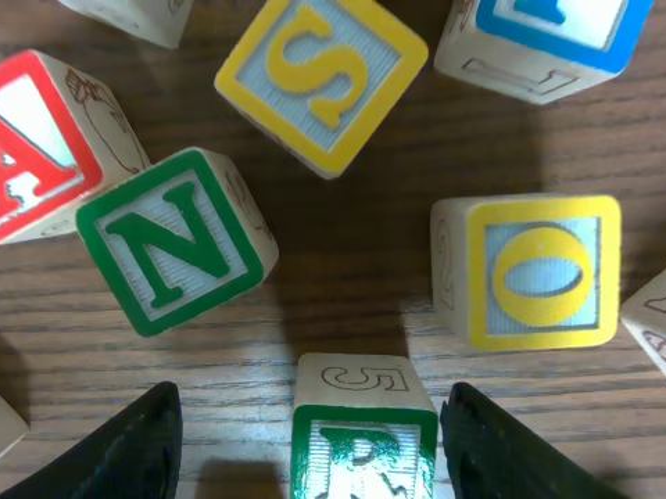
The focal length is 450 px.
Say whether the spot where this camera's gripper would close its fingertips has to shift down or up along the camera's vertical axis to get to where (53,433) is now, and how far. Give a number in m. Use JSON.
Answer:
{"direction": "down", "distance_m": 0.018}

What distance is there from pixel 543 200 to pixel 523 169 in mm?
32

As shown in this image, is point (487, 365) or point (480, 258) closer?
point (480, 258)

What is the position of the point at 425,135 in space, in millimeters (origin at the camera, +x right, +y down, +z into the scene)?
(23, -29, 115)

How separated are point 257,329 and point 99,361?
0.147 feet

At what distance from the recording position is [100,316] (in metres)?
0.118

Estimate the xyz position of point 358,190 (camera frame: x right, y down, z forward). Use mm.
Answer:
(6, -15, 116)

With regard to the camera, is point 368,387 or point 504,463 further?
point 368,387

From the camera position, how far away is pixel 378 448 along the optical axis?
92mm

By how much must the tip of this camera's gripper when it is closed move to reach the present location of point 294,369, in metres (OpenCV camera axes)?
(-0.004, -0.001, 0.027)

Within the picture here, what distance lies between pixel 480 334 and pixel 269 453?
70 mm

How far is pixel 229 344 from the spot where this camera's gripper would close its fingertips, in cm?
3.4

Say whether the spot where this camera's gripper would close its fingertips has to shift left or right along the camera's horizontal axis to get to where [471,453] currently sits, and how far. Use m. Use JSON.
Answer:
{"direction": "right", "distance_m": 0.029}

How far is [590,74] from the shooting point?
3.44 inches

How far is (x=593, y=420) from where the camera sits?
0.126m

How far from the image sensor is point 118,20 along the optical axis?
0.098 m

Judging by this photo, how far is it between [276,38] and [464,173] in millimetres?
59

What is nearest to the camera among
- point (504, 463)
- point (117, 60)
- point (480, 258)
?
point (504, 463)

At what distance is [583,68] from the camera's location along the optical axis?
8.5 cm

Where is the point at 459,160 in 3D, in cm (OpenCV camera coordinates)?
(3.2, -2.3, 11.6)

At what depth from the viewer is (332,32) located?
0.082m

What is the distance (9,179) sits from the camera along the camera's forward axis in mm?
83

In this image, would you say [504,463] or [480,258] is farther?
[480,258]

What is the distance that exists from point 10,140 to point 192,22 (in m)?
0.052

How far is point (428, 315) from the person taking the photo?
0.397ft

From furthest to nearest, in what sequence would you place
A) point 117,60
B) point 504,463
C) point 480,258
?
point 117,60 > point 480,258 > point 504,463

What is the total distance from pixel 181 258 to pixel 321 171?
0.032 metres
